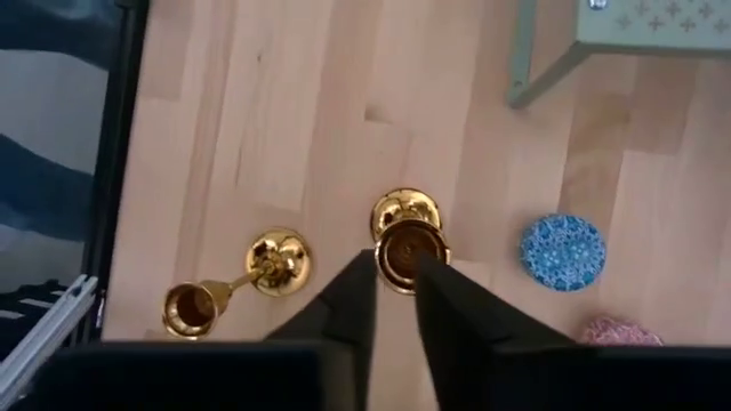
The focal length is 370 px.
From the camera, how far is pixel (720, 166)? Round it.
roughly 32 cm
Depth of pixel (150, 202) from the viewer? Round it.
roughly 37 cm
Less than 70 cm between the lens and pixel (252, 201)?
yes
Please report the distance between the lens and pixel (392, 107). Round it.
roughly 35 cm
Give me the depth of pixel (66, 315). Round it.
roughly 35 cm
